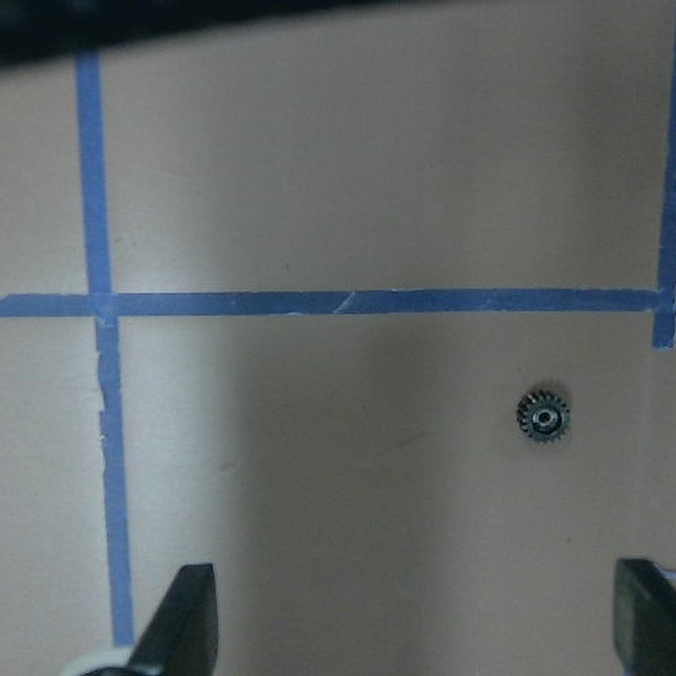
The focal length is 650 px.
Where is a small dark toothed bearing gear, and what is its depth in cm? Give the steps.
Pixel: (542, 414)
Edges: (517, 415), (569, 415)
Apparent span = 569 - 517 = 52 px
Physical span ~ 2.3 cm
Depth = focal length * physical span / apparent span = 650 * 2.3 / 52 = 28.7 cm
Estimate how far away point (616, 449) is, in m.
0.296
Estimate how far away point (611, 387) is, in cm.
29.1
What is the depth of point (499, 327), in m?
0.286
